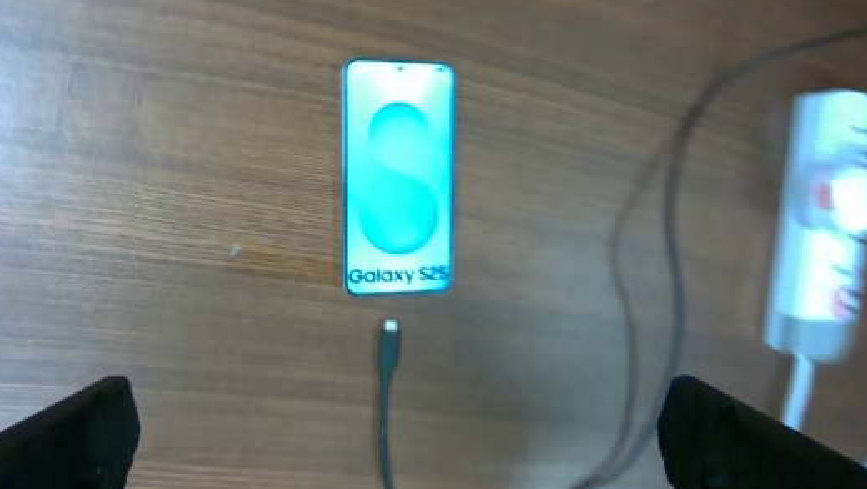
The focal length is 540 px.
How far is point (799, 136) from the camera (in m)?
0.419
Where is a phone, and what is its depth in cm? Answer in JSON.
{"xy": [399, 97], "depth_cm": 33.5}
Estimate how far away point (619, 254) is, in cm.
39.1
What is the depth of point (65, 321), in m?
0.306
